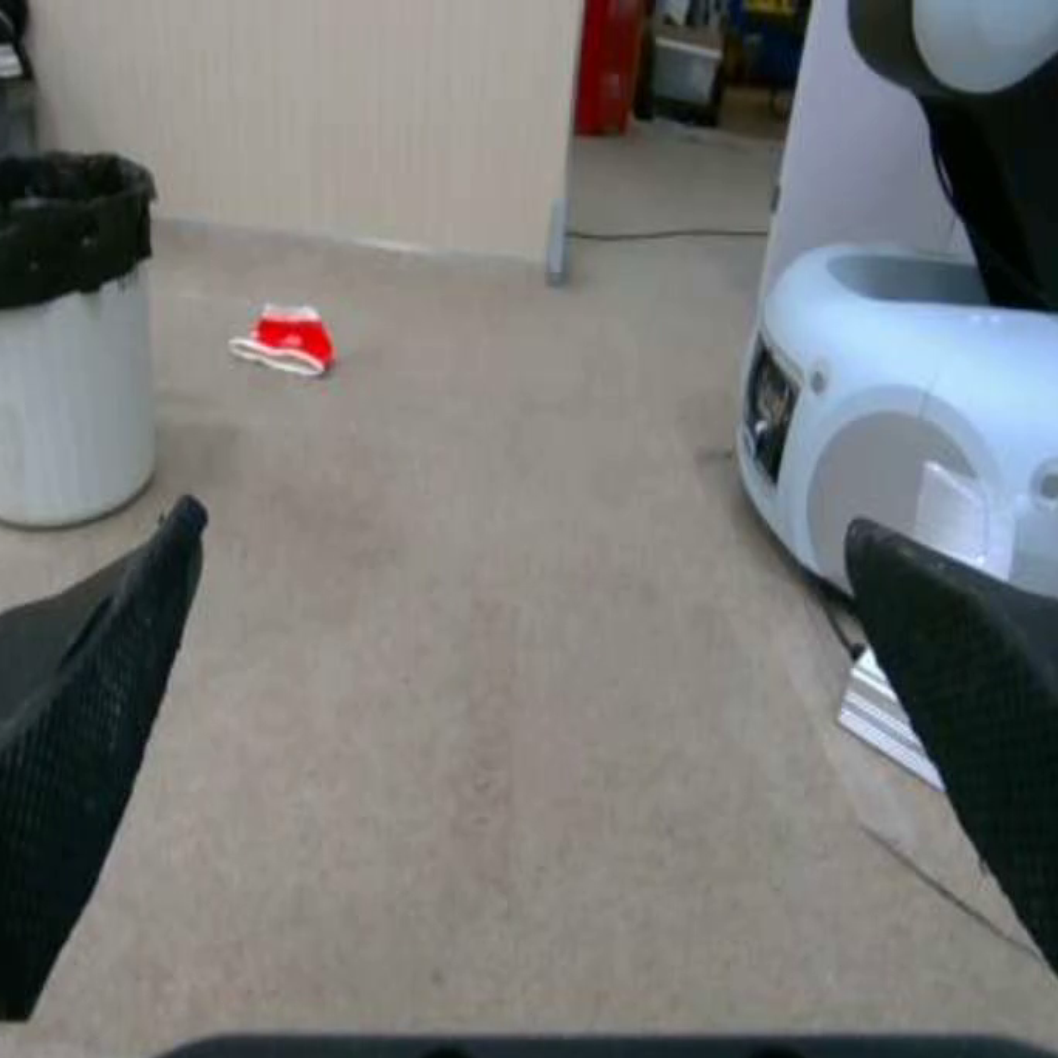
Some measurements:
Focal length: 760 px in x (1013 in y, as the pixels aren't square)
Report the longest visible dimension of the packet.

13.0 cm

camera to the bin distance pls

71.1 cm

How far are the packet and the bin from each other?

45.9 cm

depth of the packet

113.9 cm

